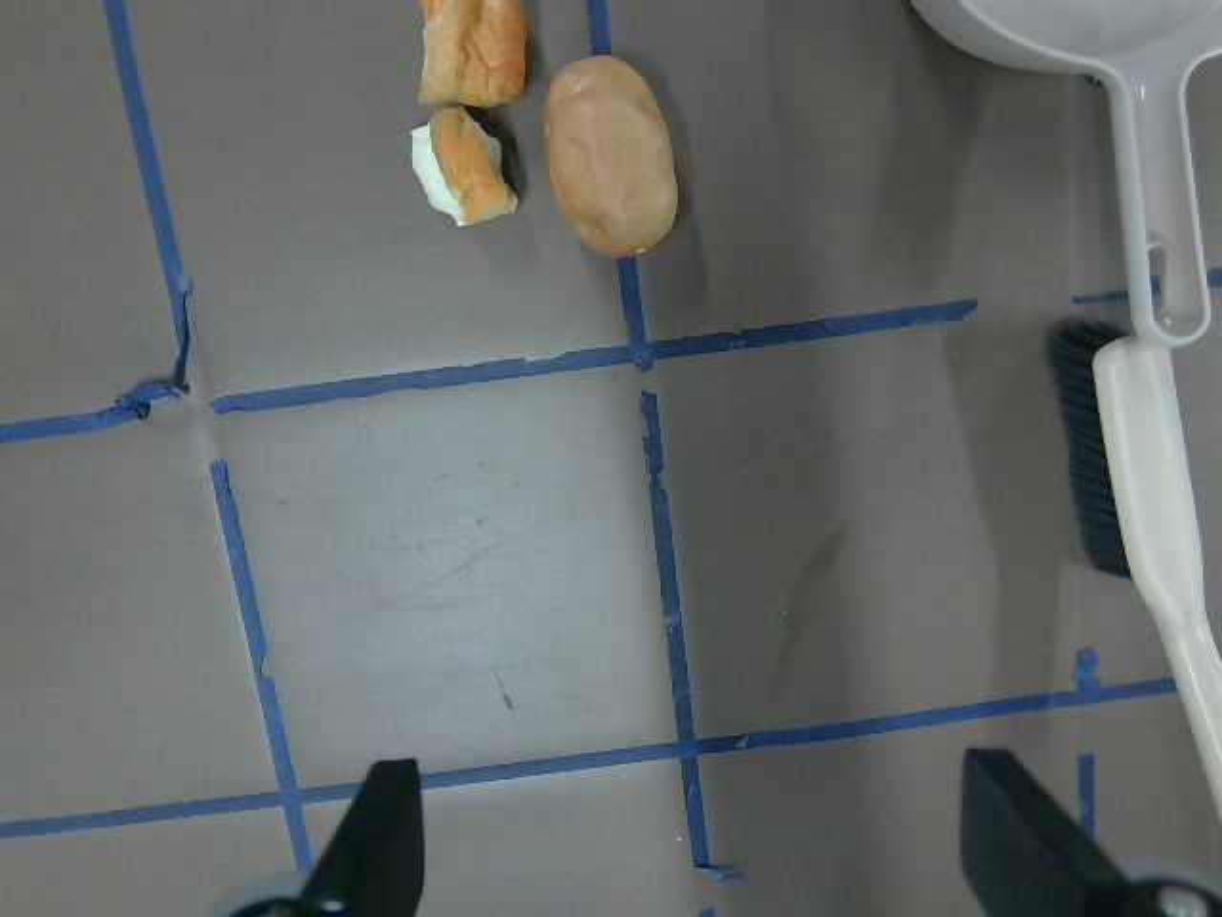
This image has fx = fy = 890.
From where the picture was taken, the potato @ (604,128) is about 401 mm away.
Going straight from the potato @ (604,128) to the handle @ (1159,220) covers 255 mm.
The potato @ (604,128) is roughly 57 mm across.
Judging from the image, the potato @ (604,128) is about 90 mm long.
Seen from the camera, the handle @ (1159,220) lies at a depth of 400 mm.
